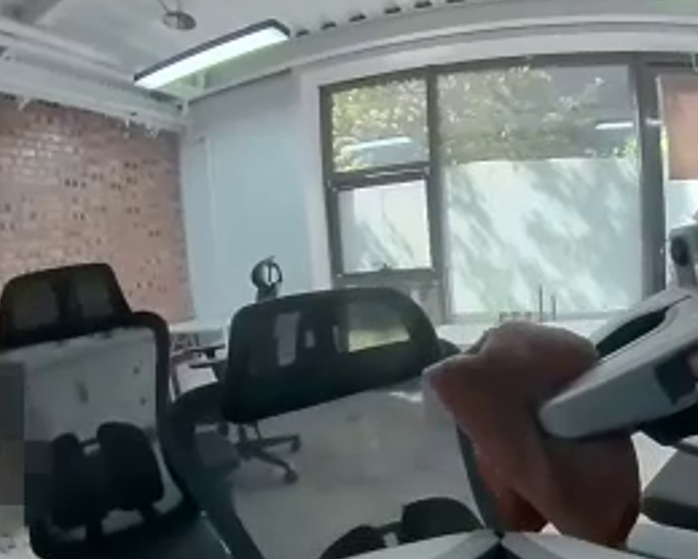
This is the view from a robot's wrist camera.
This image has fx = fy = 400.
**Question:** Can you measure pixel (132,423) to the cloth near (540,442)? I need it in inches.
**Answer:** 45.5in

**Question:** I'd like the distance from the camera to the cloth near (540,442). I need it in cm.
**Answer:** 17.3cm

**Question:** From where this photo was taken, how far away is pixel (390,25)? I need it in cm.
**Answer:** 293.4cm

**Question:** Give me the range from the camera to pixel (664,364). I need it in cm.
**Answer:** 13.5cm

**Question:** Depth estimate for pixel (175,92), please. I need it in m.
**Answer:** 3.602m

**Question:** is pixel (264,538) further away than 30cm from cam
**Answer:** Yes

